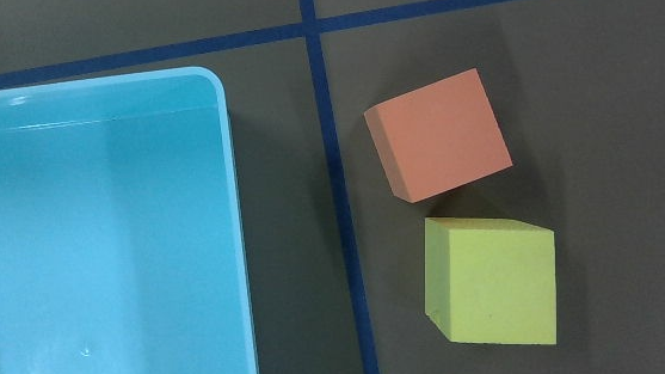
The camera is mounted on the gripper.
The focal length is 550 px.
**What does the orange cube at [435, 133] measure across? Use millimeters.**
71

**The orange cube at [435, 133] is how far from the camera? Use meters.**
0.322

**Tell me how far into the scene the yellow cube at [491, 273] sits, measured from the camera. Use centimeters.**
31.9

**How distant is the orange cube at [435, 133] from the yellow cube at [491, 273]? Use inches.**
3.4

